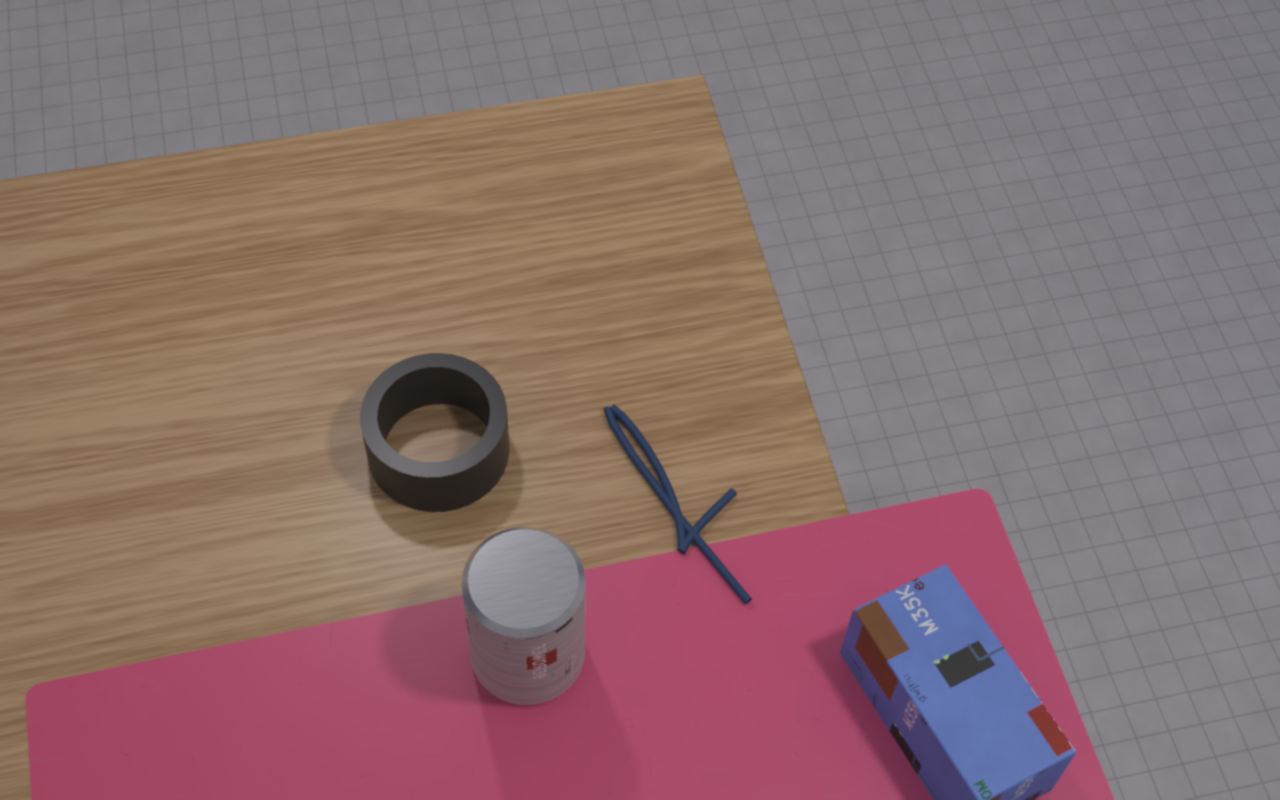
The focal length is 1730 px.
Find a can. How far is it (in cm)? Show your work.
Pixel: (525, 614)
Edges: (465, 616), (584, 616)
Apparent size = 584 - 465 = 119 px
True size ≈ 7.1 cm
Distance from the camera = focal length × true size / apparent size = 1730 × 7.1 / 119 = 103.2 cm
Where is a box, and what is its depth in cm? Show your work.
Pixel: (953, 694)
Edges: (895, 739), (1011, 659)
Apparent size = √((1011 - 895)² + (739 - 659)²) = 141 px
True size ≈ 9.0 cm
Distance from the camera = focal length × true size / apparent size = 1730 × 9.0 / 141 = 110.4 cm
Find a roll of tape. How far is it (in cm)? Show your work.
Pixel: (428, 389)
Edges: (421, 354), (452, 509)
Apparent size = √((452 - 421)² + (509 - 354)²) = 158 px
True size ≈ 10.9 cm
Distance from the camera = focal length × true size / apparent size = 1730 × 10.9 / 158 = 119.3 cm
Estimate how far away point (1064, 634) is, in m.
1.947
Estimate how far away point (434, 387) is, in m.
1.208
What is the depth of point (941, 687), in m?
1.049
